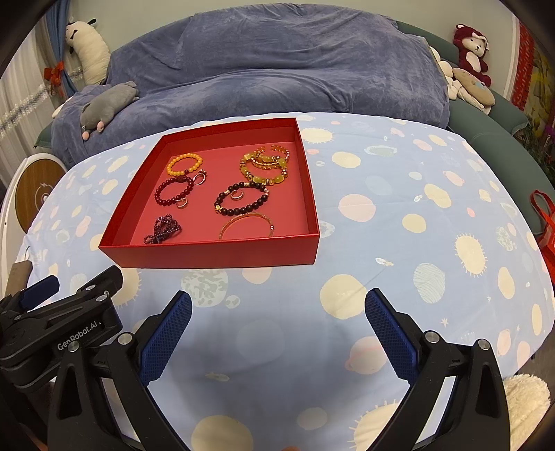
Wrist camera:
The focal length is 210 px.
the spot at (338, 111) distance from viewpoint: 786 millimeters
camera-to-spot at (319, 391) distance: 140 millimeters
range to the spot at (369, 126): 397 millimeters
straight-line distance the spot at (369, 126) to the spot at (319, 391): 474 millimeters
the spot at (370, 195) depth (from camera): 267 millimeters
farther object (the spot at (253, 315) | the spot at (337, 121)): The spot at (337, 121)
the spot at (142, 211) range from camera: 272 millimeters
